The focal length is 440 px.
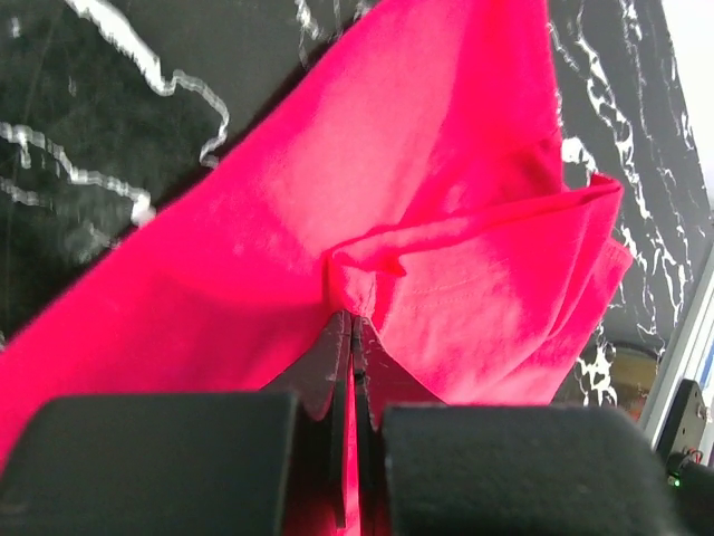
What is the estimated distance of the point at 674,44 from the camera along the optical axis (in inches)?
13.73

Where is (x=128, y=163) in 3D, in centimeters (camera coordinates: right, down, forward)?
(-6.5, -3.0, 12.1)

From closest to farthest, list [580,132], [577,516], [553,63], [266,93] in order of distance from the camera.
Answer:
[577,516]
[266,93]
[553,63]
[580,132]

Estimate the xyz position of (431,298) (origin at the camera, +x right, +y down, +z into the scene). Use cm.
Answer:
(2.9, 1.1, 17.3)

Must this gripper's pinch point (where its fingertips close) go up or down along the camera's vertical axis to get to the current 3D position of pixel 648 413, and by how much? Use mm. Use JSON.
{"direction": "down", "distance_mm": 101}

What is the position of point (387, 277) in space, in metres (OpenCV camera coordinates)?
(0.011, 0.002, 0.160)

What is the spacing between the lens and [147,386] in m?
0.118

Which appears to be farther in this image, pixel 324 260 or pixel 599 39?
pixel 599 39

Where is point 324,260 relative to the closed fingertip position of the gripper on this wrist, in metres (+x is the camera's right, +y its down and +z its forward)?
(-0.010, -0.023, 0.001)

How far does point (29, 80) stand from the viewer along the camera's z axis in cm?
10.7

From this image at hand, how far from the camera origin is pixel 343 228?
154 mm

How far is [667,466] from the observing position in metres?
0.372

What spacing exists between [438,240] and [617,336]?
0.223 metres

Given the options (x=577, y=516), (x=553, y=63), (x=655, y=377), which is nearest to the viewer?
(x=577, y=516)

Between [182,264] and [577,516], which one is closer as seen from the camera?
[577,516]

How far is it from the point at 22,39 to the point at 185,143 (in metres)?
0.043

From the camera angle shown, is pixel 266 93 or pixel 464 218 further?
pixel 464 218

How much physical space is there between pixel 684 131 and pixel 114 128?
441 millimetres

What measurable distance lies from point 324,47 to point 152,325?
0.112 m

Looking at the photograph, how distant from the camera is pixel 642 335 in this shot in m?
0.347

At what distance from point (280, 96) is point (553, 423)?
141mm

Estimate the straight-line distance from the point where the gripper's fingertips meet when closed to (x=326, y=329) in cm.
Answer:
2.2

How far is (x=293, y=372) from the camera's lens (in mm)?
95

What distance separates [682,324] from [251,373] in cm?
42.7

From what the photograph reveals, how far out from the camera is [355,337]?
12.2 cm

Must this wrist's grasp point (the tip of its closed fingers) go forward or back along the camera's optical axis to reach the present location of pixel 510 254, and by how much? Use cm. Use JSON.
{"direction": "forward", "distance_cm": 3.8}

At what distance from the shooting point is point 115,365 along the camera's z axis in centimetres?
11.4
